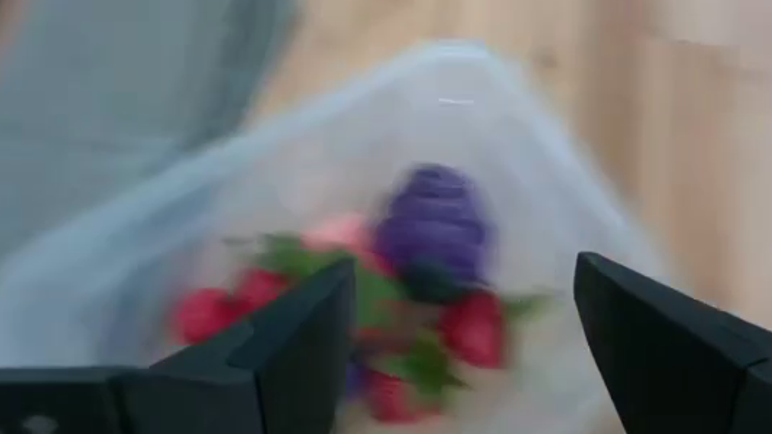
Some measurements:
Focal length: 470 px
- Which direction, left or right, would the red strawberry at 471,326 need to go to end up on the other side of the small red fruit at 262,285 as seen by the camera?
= left
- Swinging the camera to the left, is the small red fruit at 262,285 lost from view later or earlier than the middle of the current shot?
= later
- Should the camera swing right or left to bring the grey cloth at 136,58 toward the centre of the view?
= left
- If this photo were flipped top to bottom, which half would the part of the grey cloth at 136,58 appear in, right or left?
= left
